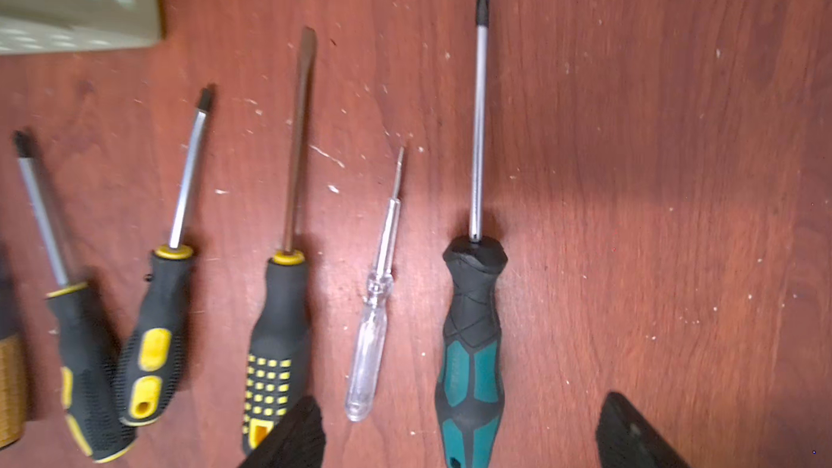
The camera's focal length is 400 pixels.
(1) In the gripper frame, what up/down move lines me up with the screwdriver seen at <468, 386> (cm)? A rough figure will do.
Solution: down by 6
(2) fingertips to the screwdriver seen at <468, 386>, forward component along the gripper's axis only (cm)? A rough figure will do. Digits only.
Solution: 6
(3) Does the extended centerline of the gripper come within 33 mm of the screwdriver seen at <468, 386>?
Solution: no
